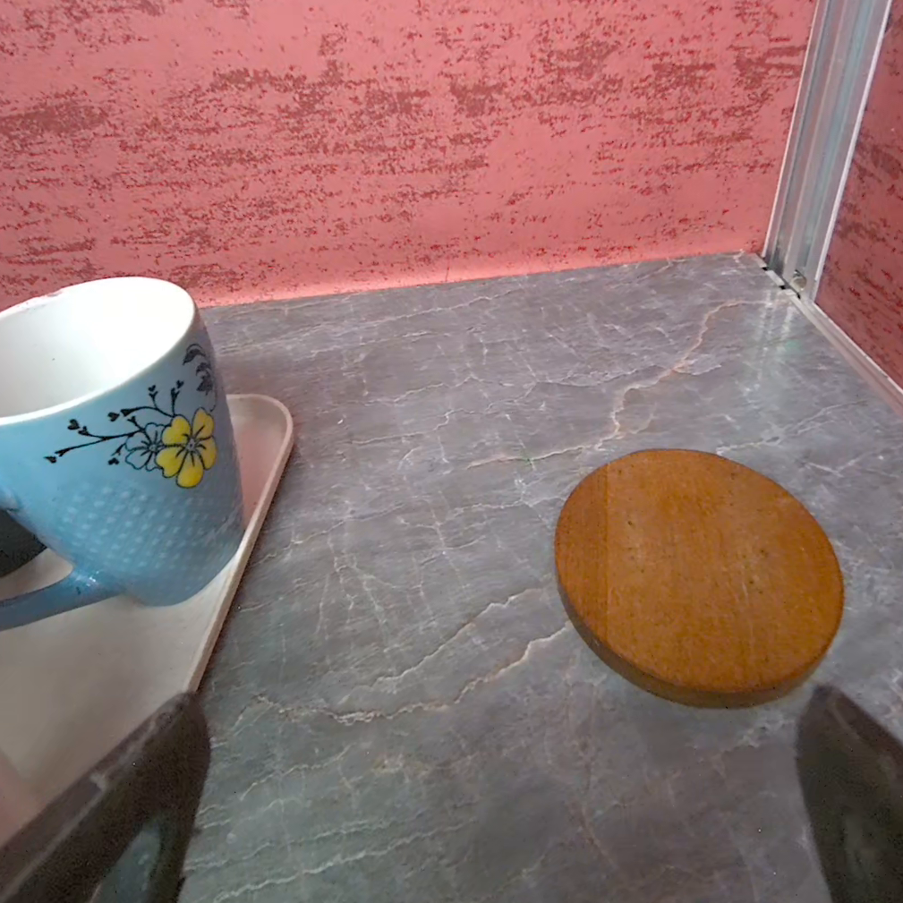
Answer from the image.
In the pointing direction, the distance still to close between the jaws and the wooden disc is 121 millimeters.
